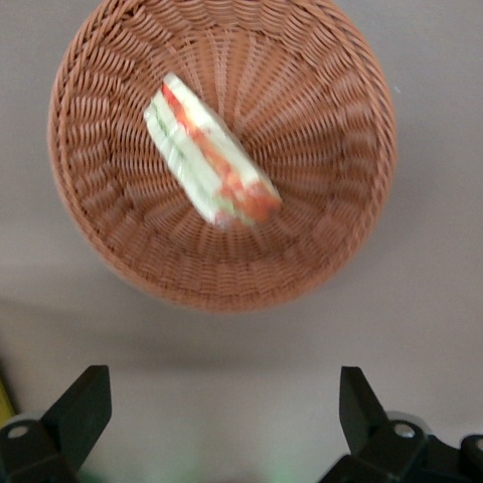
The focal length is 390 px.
### What is the two-direction offset between the gripper axis and the basket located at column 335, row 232 (cm)? Answer in a sentence.
The end effector points straight at the basket after shifting 8.7 cm right and 3.1 cm up.

### Estimate the camera's range to the basket. [cm] Answer in a sentence.
The camera sees the basket at a depth of 36.9 cm.

### the sandwich relative to the jaws, all three axes please
[cm] Answer in a sentence.
Relative to the jaws and in their own frame, the sandwich is 2.1 cm left, 10.0 cm up and 13.3 cm forward.

